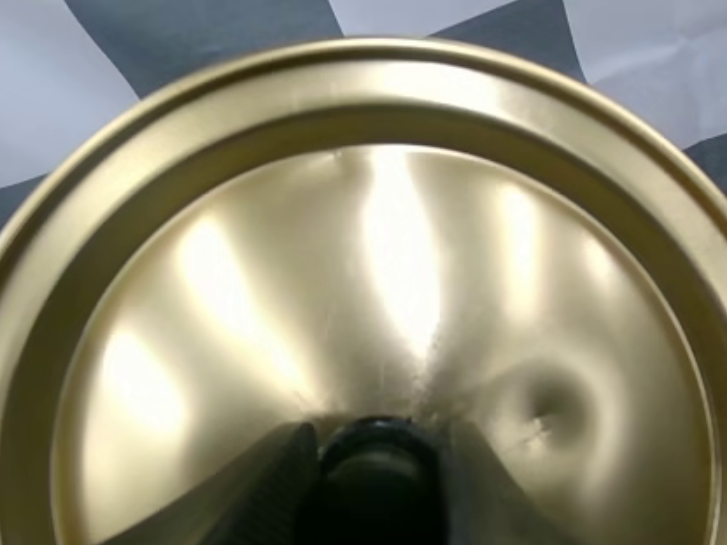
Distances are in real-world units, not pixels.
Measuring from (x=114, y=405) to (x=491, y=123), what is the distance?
0.103m

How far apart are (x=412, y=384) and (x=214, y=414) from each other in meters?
0.044

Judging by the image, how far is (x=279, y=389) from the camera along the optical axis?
0.498 ft

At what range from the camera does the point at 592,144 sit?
0.141 m

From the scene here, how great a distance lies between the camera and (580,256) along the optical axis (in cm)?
14.6

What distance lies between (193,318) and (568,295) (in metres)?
0.083

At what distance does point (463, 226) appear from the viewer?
0.149 meters

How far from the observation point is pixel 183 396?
0.155 meters

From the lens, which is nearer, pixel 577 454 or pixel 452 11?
pixel 577 454

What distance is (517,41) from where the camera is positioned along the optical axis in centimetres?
49.1

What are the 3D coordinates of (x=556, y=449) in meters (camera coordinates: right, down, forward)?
(0.042, 0.038, 0.143)

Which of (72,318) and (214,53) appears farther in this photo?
(214,53)

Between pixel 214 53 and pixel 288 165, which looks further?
pixel 214 53

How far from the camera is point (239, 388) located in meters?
0.153

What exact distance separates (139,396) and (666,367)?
0.381 feet

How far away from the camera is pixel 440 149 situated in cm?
15.2

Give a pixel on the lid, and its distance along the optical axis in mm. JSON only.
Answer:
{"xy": [372, 261], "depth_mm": 151}

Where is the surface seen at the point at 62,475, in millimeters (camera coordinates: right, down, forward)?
(-66, 45, 158)
